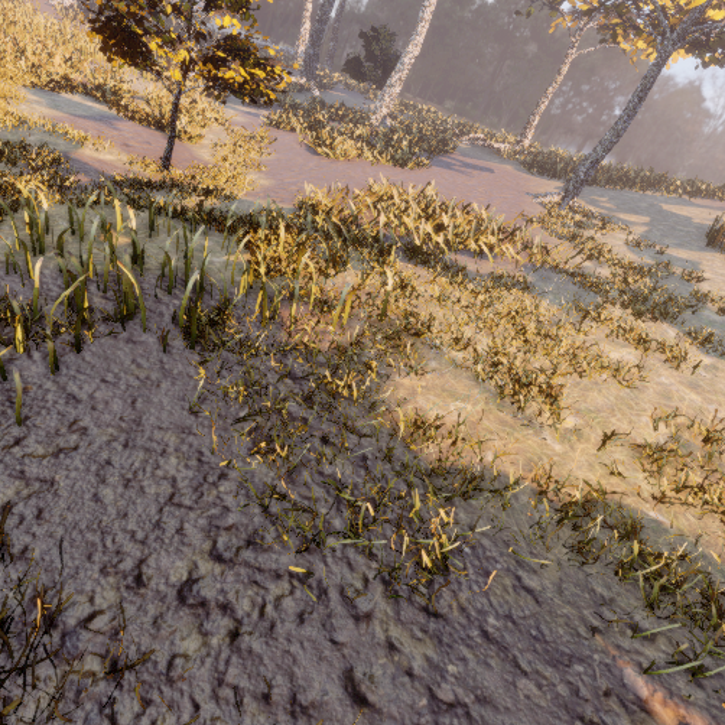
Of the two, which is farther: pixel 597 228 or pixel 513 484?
pixel 597 228

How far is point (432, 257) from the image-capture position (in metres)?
12.1

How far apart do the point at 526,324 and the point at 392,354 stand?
139 inches

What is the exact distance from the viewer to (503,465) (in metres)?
6.18

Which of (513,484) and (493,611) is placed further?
(513,484)

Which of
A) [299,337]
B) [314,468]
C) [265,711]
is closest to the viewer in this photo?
[265,711]

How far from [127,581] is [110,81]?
25.7 metres

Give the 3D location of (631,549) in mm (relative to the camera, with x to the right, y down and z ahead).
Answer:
(2883, 1991, 5380)

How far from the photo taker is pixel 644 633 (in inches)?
176

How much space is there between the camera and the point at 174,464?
16.2 feet

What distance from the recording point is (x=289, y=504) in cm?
489

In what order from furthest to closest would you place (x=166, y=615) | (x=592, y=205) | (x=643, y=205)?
(x=643, y=205) → (x=592, y=205) → (x=166, y=615)

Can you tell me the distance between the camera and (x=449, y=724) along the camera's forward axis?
3667mm

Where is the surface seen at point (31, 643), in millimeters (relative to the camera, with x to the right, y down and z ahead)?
(-2416, 2029, 3353)

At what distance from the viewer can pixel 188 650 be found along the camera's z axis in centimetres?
359

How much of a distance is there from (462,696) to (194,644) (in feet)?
6.92

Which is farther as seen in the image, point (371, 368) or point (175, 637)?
point (371, 368)

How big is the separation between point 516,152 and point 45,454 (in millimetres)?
35860

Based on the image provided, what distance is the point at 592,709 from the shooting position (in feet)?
13.1

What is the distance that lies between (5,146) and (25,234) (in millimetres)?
4945

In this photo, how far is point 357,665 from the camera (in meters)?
3.83

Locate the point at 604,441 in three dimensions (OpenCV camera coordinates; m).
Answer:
(3.43, 1.09, 6.98)

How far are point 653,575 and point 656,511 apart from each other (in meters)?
1.27
